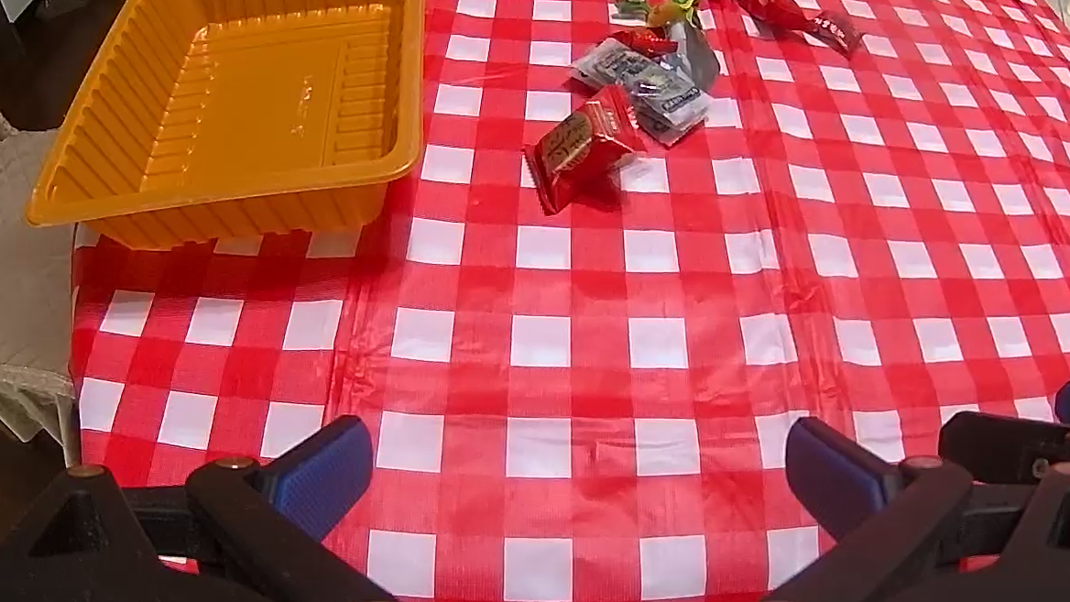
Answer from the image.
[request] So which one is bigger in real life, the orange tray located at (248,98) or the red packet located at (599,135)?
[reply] orange tray
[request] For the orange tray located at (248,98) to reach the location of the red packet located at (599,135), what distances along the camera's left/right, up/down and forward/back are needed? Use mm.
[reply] right: 232; down: 42; back: 56
